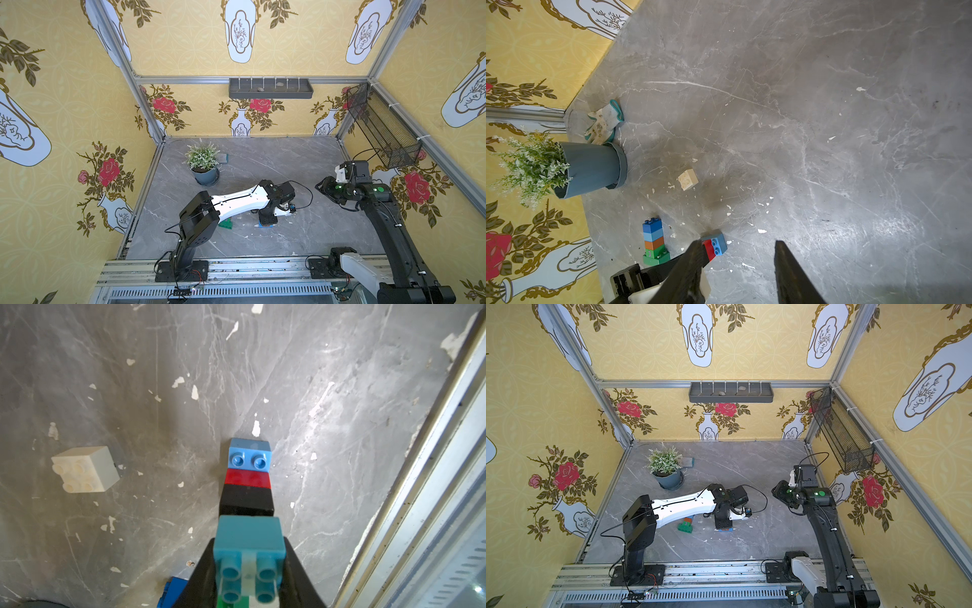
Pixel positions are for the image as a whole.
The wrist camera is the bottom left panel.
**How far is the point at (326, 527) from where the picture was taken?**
17.3 centimetres

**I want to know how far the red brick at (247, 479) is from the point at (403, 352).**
13.2 centimetres

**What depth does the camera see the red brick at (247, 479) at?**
11.8 centimetres

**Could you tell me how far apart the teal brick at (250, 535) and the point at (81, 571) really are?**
26.8 centimetres

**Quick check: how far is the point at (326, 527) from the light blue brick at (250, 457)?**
11.6 centimetres

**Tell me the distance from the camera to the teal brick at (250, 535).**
7.7 centimetres

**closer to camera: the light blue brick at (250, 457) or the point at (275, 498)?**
The light blue brick at (250, 457)

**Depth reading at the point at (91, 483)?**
13.8 centimetres

